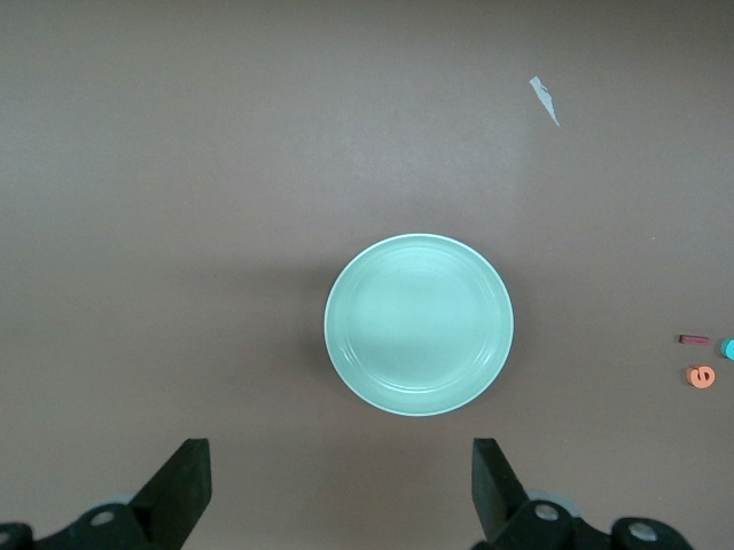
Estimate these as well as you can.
[request] How long would a straight line from the green plate at (419, 315) to the white paper scrap at (541, 91) be?
[reply] 263 millimetres.
[request] I'd like to know the width of the green plate.
[reply] 196 millimetres.
[request] what depth is the white paper scrap at
[reply] 448 millimetres.
